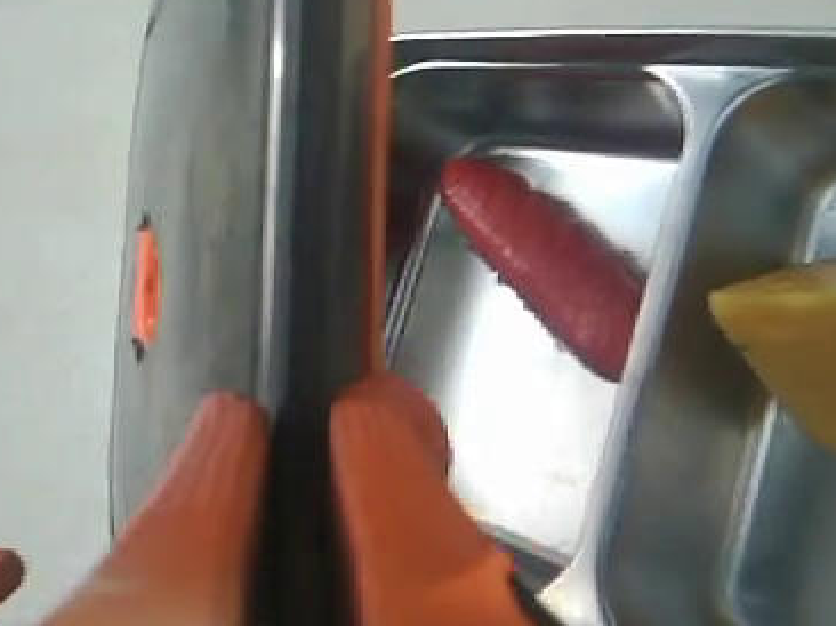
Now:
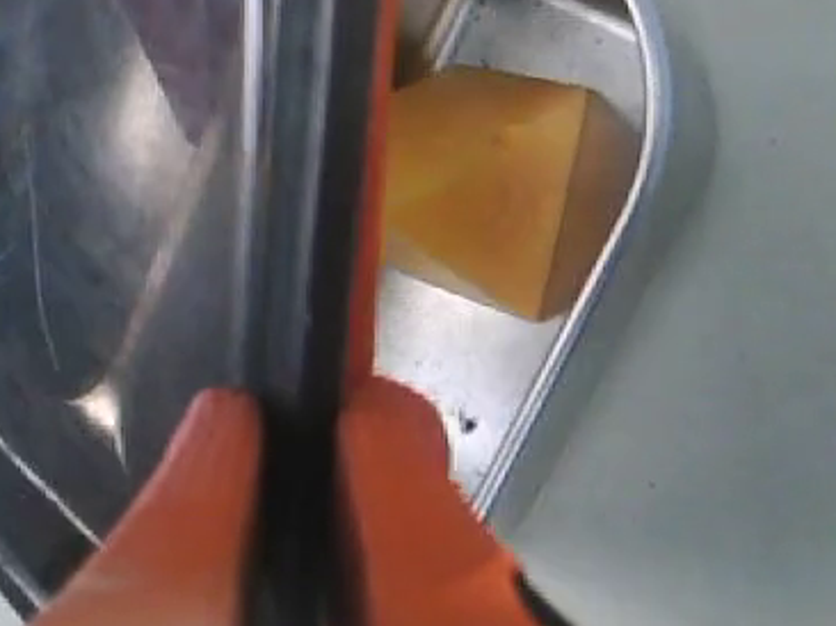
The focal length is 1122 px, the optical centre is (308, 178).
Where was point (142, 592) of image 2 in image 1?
on the gripper
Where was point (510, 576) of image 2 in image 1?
on the gripper
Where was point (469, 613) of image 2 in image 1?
on the gripper
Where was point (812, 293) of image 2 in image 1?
out of view
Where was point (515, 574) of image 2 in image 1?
on the gripper
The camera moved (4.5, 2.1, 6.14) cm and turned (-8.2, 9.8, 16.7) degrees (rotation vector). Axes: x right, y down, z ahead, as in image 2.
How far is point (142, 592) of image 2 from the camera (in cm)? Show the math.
In image 1: it moves with the camera, so can't triangulate
Depth by eye ≈ 7.8 cm
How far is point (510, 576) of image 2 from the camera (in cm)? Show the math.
In image 1: it moves with the camera, so can't triangulate
Depth by eye ≈ 8.2 cm
